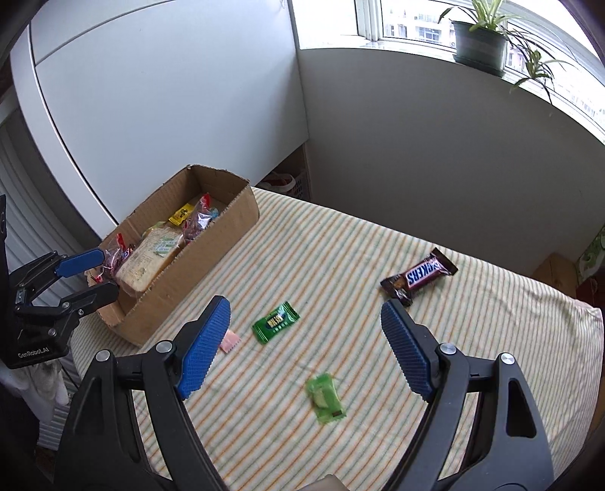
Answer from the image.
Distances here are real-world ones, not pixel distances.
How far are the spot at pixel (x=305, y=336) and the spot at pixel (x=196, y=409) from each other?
Somewhere around 14.4 cm.
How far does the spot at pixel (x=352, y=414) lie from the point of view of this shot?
About 16.2 cm.
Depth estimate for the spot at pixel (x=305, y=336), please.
The depth is 21.9 cm.
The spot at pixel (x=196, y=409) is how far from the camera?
Roughly 17.0 cm.
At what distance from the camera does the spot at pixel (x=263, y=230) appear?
Roughly 32.1 cm from the viewpoint.
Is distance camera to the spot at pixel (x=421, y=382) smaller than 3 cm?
no
